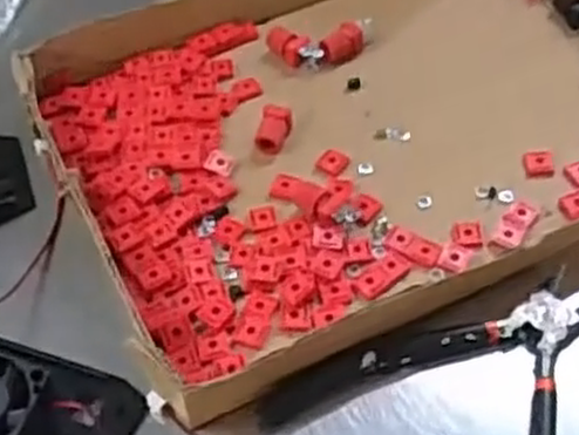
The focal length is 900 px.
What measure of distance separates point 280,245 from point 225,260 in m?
0.026

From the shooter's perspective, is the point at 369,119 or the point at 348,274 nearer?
the point at 348,274

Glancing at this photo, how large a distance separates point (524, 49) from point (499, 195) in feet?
0.367

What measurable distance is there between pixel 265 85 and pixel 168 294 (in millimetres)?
143

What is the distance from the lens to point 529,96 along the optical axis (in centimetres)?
46.7

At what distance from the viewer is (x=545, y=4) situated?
1.681 ft

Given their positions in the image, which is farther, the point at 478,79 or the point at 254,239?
the point at 478,79

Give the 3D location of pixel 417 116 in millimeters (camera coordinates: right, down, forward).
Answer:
(67, -52, 465)

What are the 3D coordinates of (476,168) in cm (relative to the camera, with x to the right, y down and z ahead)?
(9.2, -2.4, 43.9)

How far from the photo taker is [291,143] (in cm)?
45.6

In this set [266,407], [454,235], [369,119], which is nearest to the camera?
[266,407]

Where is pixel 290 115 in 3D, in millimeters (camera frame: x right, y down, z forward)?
(1, -52, 459)

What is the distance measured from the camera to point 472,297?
369 millimetres

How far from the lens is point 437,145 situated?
1.481 ft

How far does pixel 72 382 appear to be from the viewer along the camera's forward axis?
1.214 feet

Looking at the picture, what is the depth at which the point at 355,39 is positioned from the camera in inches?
19.46

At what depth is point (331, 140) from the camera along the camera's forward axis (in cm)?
45.6

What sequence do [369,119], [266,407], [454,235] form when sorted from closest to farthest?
[266,407]
[454,235]
[369,119]

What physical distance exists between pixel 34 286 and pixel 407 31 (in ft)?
0.803

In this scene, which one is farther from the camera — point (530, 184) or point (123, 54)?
point (123, 54)

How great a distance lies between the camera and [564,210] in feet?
1.359

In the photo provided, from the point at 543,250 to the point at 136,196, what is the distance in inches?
7.47

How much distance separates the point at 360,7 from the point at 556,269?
213 millimetres
